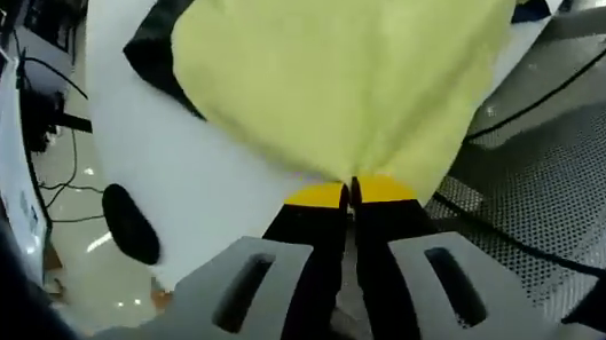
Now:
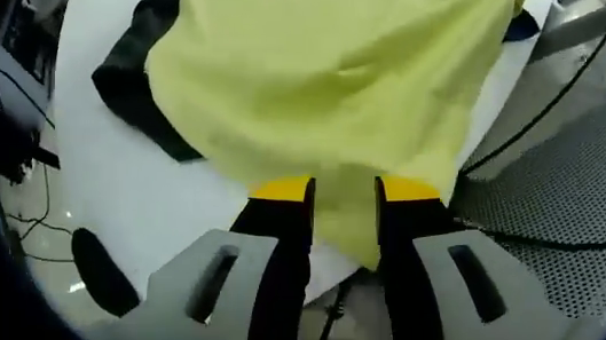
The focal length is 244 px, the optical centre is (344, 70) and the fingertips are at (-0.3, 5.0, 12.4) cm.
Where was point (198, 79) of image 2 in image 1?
[220, 52]
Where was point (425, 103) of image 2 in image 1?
[429, 85]
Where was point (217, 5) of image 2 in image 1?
out of view
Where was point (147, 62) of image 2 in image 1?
[172, 35]
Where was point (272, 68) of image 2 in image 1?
[288, 44]
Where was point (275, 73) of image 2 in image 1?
[289, 50]
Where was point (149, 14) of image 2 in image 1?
out of view
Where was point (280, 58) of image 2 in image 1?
[294, 34]
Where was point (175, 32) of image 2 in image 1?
[199, 6]
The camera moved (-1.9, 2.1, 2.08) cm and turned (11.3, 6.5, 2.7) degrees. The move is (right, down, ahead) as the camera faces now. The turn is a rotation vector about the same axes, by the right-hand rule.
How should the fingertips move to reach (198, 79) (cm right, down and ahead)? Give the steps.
Same point in image 1: (220, 52)
Lens distortion: too large to triangulate
Estimated depth ≈ 17.1 cm
Right of the camera ≈ -11.7 cm
Down from the camera ≈ 0.7 cm
From the fingertips = (right, down, depth) − fingertips = (-11.7, 0.7, 17.1) − (-0.3, 5.0, 12.4) = (-11.4, -4.3, 4.7) cm
Would the fingertips close on that exact spot? no
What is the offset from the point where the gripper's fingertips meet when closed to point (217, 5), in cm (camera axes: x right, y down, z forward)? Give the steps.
Same point in image 1: out of view, so can't triangulate
Estimated depth ≈ 22.9 cm
Right of the camera ≈ -13.6 cm
Down from the camera ≈ -7.0 cm
From the fingertips = (right, down, depth) − fingertips = (-13.6, -7.0, 22.9) − (-0.3, 5.0, 12.4) = (-13.3, -12.0, 10.5) cm
Would the fingertips close on that exact spot? no
